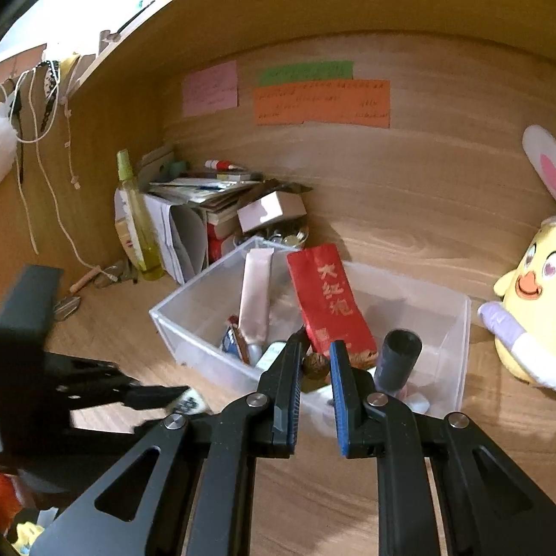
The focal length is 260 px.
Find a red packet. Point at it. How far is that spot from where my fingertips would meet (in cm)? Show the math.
Where the fingertips would meet: at (314, 356), depth ≈ 12.9 cm
Red packet: at (332, 315), depth ≈ 25.1 cm
Ahead = object depth - fingertip depth = 25.1 - 12.9 = 12.2 cm
Right of the fingertips ≈ 1.8 cm
Down from the fingertips ≈ -0.6 cm
Total distance = √(ahead² + right² + down²) = √(12.2² + 1.8² + (-0.6)²) = 12.3 cm
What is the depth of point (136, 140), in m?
0.397
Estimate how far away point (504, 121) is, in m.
0.201
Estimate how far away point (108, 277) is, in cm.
39.5
